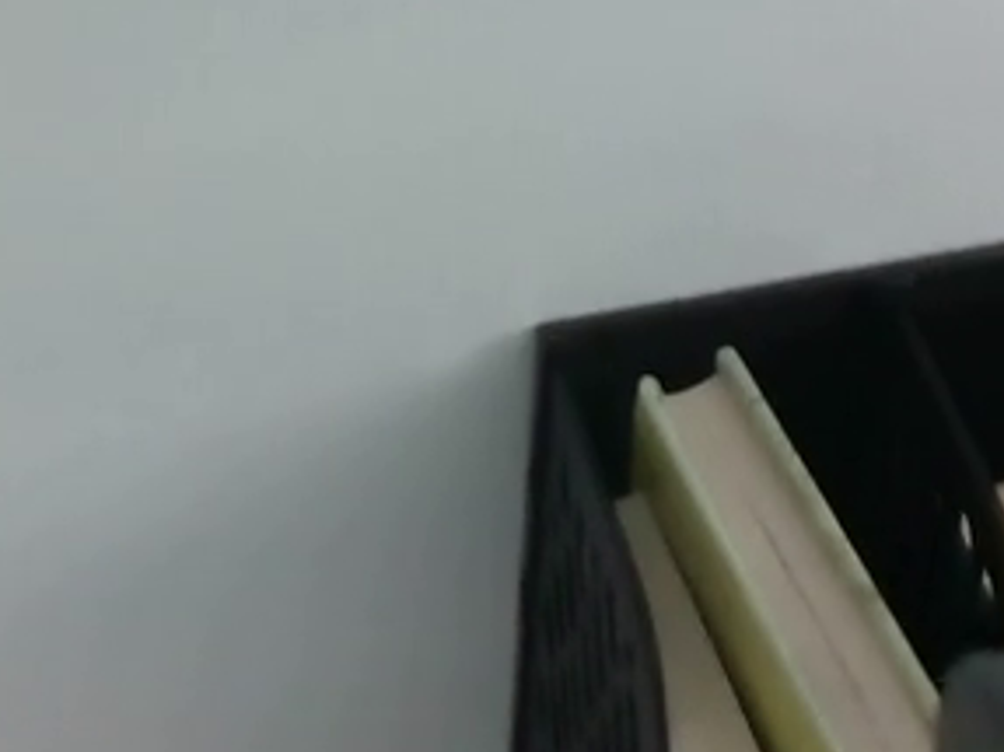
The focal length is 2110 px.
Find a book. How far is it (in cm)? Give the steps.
Location: (834, 690)
Endpoints: (751, 723), (907, 651)
Size in the image = sqrt((907 - 751)^2 + (723 - 651)^2) = 172 px
Actual size ≈ 3.5 cm
Depth = focal length * actual size / size in the image = 2110 * 3.5 / 172 = 42.9 cm
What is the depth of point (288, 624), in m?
0.550
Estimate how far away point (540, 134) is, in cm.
44.5
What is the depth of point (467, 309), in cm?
47.7
